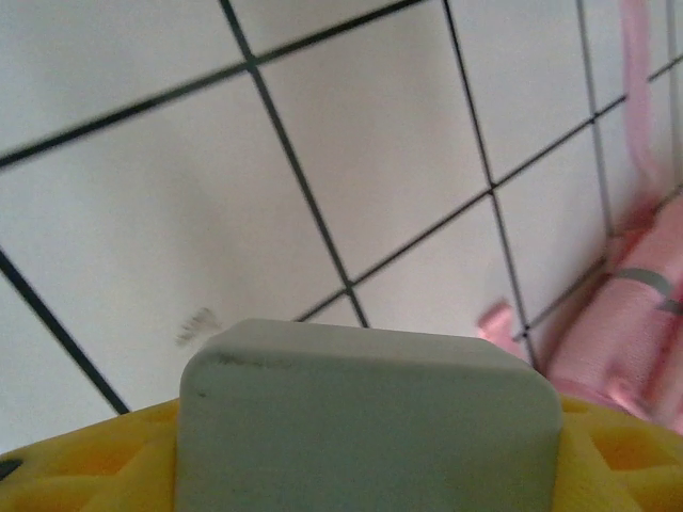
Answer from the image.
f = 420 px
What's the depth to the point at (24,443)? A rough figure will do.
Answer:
Roughly 14 centimeters from the viewpoint.
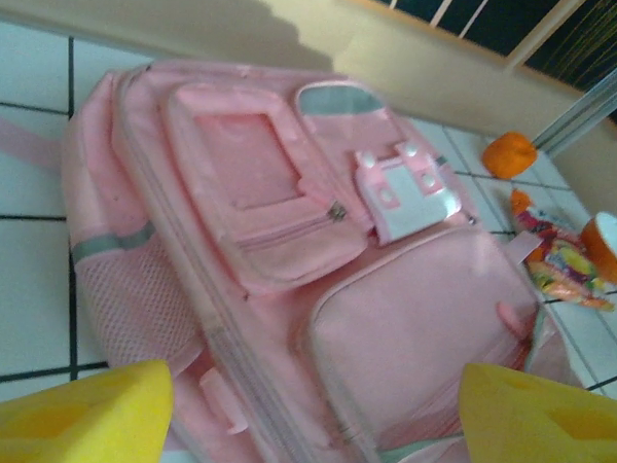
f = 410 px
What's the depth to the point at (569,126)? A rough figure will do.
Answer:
Roughly 78 centimeters from the viewpoint.
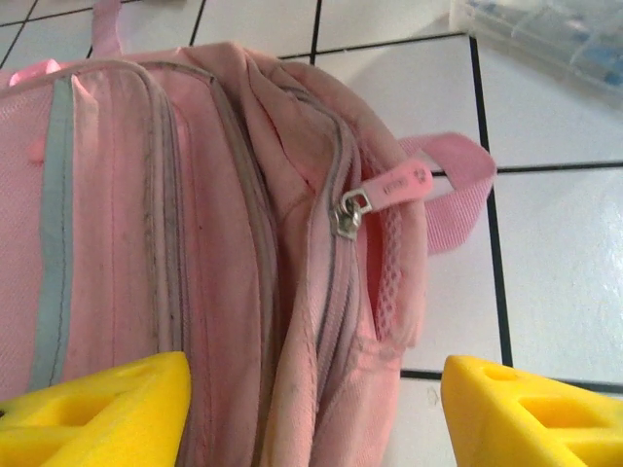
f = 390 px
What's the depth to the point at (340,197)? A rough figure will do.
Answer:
Roughly 12 centimeters from the viewpoint.
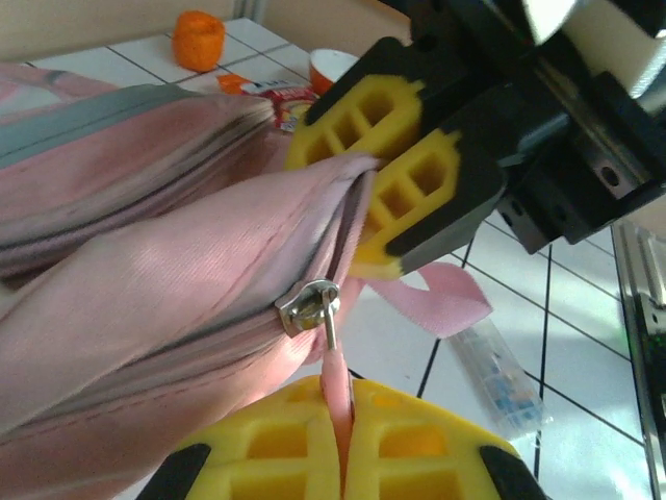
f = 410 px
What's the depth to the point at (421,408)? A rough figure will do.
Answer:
Roughly 8 centimeters from the viewpoint.
